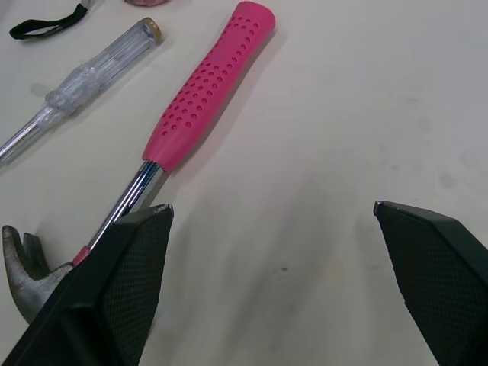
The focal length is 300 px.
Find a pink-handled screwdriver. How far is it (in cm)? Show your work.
Location: (188, 114)
Edges: (156, 126), (190, 150)
Size in the image = sqrt((190 - 156)^2 + (150 - 126)^2) = 42 px
Physical size: about 1.9 cm
Depth = focal length * physical size / size in the image = 300 * 1.9 / 42 = 13.6 cm
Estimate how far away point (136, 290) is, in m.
0.07
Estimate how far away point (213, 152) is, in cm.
14.4
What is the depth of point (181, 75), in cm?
16.6
